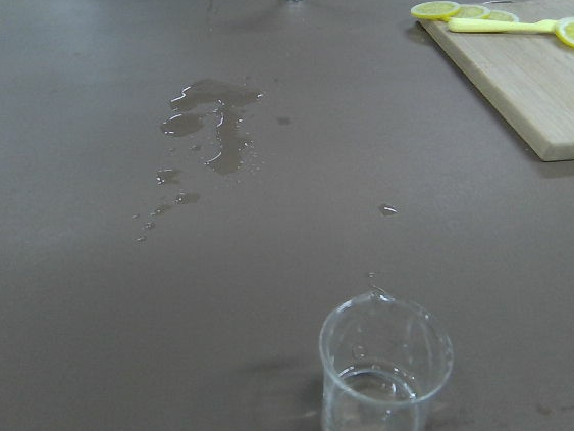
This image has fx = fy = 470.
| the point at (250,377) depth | 23.6 cm |
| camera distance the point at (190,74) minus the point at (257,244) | 20.0 cm |
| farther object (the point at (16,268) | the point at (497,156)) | the point at (497,156) |
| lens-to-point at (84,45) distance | 57.9 cm |
